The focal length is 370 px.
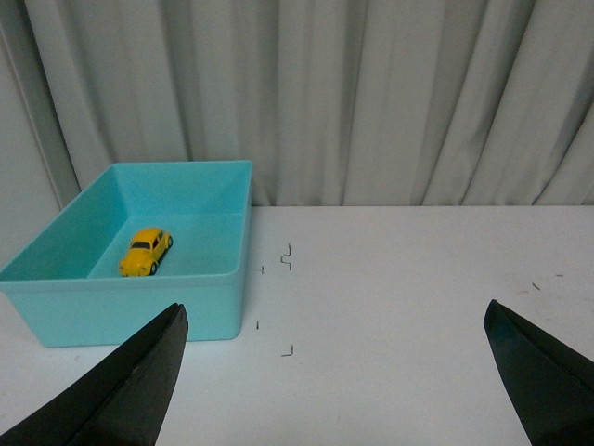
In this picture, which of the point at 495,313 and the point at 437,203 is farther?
the point at 437,203

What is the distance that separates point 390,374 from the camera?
1.275 feet

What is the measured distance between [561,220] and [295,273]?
528mm

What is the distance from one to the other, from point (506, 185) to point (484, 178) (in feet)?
0.144

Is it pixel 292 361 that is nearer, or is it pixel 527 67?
pixel 292 361

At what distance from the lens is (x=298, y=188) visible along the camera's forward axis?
629 millimetres

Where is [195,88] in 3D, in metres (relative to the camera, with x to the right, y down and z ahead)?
(-0.153, -0.211, 0.559)

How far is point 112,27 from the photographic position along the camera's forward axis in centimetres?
50.3

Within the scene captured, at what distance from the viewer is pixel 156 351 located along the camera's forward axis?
82mm

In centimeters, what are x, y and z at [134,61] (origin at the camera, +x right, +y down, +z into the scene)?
(-22.8, -23.4, 51.6)

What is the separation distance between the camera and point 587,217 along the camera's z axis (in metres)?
0.693

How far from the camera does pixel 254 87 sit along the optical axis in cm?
55.4

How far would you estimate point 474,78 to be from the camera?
549 millimetres

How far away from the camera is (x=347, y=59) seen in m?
0.534

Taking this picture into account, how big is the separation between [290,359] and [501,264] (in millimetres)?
369

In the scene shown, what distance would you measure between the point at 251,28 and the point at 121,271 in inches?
14.74

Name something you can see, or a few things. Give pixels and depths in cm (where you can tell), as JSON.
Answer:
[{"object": "turquoise bin", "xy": [140, 312]}, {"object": "yellow beetle toy", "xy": [146, 253], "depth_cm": 48.7}]

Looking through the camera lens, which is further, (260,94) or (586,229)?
(586,229)
